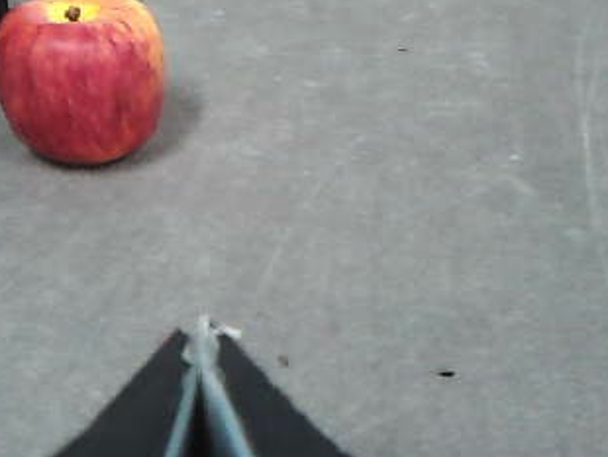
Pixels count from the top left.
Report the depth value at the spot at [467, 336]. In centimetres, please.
30.8
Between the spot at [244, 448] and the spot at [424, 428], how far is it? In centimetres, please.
19.0
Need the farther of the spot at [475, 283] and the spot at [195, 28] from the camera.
spot at [195, 28]
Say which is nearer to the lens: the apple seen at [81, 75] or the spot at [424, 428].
spot at [424, 428]
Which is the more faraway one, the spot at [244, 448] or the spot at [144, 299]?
spot at [144, 299]
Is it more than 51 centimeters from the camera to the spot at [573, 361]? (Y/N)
N
